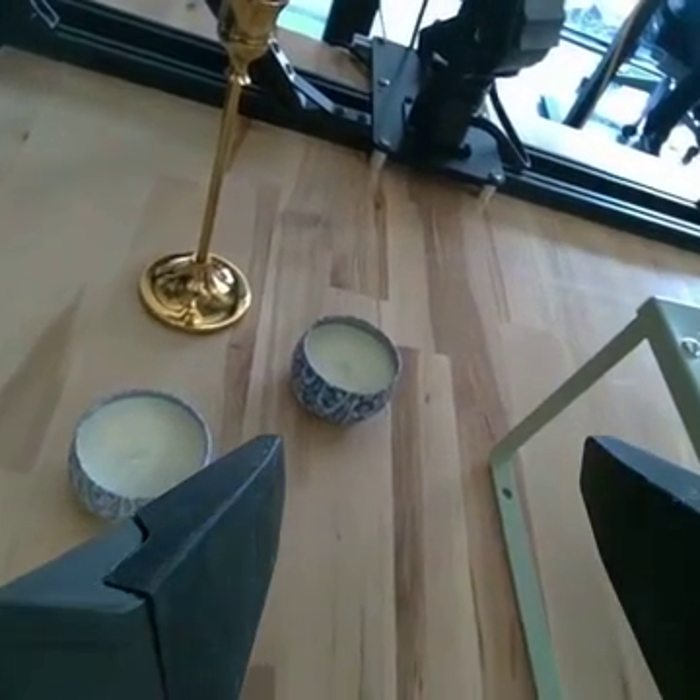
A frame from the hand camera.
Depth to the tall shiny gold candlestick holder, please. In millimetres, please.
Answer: 378 mm
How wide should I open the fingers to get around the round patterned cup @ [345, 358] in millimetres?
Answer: 59 mm
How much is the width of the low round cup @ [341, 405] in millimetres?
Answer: 59 mm
